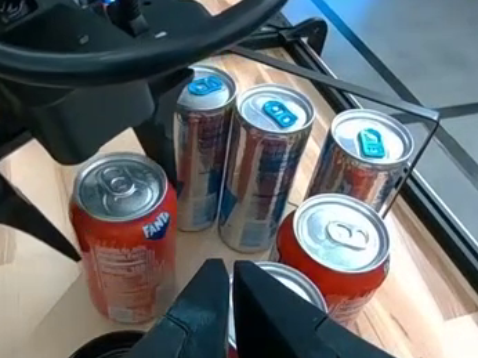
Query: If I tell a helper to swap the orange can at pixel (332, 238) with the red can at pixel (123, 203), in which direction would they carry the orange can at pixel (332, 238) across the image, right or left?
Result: left
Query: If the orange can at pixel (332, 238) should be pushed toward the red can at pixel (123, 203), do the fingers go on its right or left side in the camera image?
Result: right
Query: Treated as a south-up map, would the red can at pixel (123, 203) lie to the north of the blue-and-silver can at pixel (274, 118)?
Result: yes
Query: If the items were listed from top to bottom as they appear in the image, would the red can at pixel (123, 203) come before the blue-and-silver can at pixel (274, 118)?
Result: no
